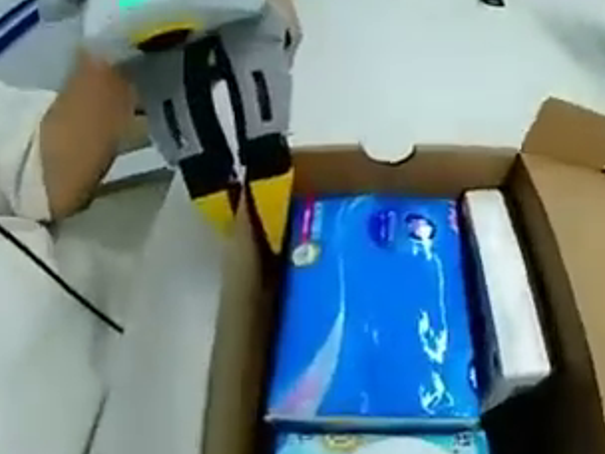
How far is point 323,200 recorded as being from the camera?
0.814 feet

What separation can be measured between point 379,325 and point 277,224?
0.256 ft

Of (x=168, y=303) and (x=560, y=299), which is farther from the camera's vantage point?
(x=168, y=303)

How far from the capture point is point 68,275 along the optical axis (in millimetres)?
309

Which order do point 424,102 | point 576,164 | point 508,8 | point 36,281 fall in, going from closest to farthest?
1. point 576,164
2. point 36,281
3. point 424,102
4. point 508,8

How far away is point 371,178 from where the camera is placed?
0.242 metres

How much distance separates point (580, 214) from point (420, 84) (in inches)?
11.95

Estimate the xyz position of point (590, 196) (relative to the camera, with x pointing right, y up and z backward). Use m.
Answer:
(0.163, 0.026, -0.201)

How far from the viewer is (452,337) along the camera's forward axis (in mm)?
184

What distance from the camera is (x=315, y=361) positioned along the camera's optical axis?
18.3 cm

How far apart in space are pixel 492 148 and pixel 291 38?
12.6 centimetres

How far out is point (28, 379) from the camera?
0.237m

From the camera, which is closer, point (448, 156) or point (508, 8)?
point (448, 156)

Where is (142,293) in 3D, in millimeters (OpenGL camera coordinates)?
(-122, -45, -299)

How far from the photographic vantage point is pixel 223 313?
6.98 inches

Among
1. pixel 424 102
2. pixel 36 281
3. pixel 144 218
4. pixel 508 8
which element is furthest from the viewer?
pixel 508 8

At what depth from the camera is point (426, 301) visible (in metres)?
0.197

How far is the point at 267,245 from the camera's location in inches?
9.59

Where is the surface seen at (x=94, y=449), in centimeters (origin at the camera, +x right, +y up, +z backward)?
(-17.0, -15.9, -26.4)

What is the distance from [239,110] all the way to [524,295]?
16.9 centimetres

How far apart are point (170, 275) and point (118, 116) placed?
0.457 ft

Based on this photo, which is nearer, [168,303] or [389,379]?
[389,379]

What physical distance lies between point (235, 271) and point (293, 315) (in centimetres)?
3.6
